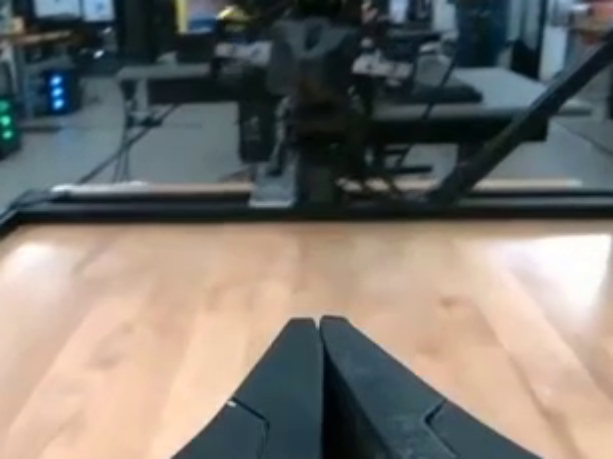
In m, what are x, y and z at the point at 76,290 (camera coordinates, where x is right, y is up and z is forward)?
(-0.210, -0.056, 0.577)

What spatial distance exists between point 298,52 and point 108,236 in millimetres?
325

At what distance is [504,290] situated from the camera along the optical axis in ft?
1.88

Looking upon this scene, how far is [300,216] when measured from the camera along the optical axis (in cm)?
75.6

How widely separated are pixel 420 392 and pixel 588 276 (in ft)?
1.88

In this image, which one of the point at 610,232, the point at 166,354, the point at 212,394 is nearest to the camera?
the point at 212,394

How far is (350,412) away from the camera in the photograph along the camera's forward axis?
0.260 ft

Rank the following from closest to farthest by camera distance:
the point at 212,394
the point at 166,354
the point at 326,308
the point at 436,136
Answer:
the point at 212,394, the point at 166,354, the point at 326,308, the point at 436,136

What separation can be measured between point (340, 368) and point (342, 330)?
15 mm

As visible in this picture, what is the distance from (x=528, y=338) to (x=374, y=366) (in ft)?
1.44

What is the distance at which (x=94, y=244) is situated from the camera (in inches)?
27.17

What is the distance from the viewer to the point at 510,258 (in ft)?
2.11

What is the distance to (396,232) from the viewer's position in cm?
71.6

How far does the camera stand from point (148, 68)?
3.675 ft

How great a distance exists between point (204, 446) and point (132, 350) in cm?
43.6

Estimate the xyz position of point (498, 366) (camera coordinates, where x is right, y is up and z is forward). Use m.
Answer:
(0.132, -0.095, 0.455)

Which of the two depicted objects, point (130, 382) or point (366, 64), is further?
point (366, 64)

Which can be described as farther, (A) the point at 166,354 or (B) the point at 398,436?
(A) the point at 166,354

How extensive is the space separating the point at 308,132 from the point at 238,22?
189 millimetres

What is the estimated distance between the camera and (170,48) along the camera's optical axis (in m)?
1.15

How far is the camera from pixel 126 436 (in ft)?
1.24

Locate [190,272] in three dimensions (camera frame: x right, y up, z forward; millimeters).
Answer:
(-112, -41, 617)
